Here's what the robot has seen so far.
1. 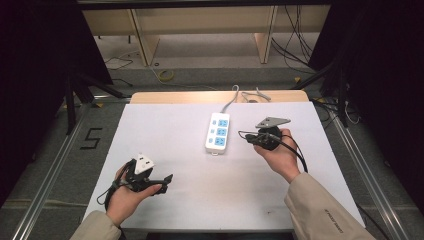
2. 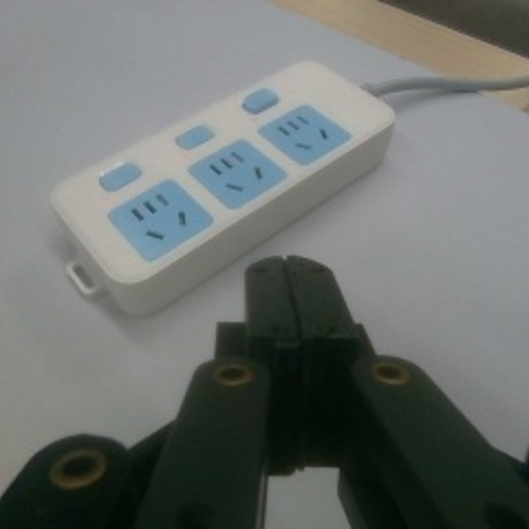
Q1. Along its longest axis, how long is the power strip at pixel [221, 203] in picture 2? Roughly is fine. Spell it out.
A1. One hundred seventy-eight millimetres

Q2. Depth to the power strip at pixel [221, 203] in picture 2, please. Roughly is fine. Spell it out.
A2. Two hundred nine millimetres

